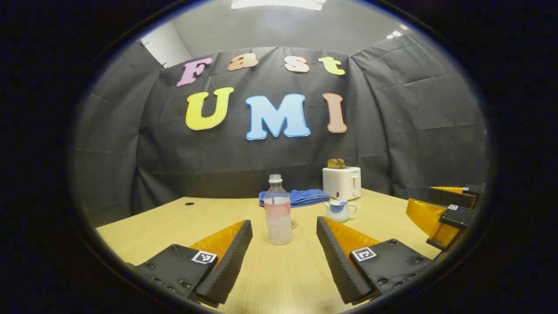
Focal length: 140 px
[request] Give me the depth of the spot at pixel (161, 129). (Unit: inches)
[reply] 24.4 in
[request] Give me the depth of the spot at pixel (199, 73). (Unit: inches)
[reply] 25.0 in
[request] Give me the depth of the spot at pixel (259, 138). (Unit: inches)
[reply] 25.4 in
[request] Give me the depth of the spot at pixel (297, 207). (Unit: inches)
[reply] 20.7 in
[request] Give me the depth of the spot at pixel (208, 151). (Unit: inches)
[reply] 25.0 in
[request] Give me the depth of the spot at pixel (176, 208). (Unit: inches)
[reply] 17.9 in
